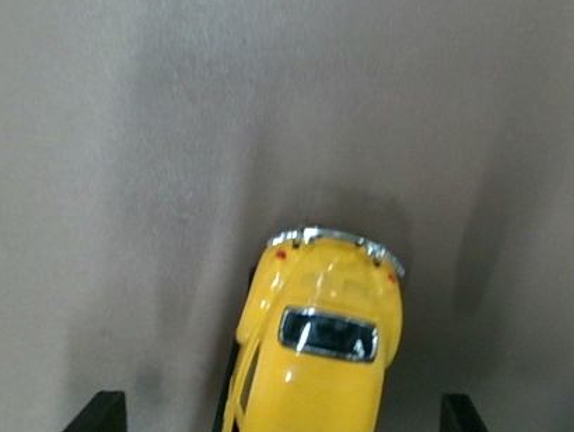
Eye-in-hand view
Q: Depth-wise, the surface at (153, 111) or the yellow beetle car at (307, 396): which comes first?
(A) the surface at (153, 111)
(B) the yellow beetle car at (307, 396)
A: B
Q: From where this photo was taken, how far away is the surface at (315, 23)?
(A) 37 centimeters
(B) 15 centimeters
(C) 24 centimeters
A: B
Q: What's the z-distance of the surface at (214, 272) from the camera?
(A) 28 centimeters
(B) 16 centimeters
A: B
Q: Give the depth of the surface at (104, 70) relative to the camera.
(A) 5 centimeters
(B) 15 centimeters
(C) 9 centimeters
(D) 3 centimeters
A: B
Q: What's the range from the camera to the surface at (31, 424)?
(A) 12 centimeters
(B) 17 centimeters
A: B
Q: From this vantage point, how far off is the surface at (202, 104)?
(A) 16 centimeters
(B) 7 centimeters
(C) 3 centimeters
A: A
